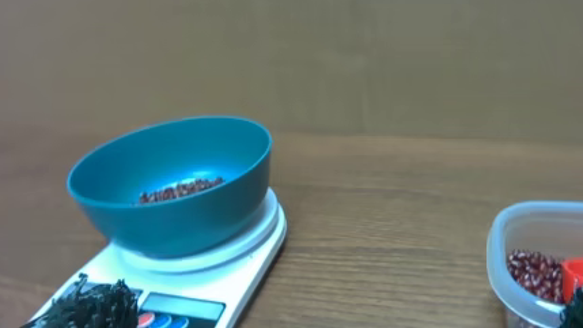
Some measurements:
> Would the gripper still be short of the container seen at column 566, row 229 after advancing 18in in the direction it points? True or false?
false
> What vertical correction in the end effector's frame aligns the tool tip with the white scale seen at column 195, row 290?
In the gripper frame, the vertical correction needed to align with the white scale seen at column 195, row 290 is 6.8in down.
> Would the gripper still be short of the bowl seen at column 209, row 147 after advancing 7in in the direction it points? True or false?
true
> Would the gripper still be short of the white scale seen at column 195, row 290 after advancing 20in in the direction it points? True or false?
false
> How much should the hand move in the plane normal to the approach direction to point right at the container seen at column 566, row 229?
Aligning the claw with the container seen at column 566, row 229 in the end effector's frame takes 6.2in right and 4.7in down.
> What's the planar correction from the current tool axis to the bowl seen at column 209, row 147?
Aligning the claw with the bowl seen at column 209, row 147 in the gripper's own frame takes 5.9in left and 4.7in down.
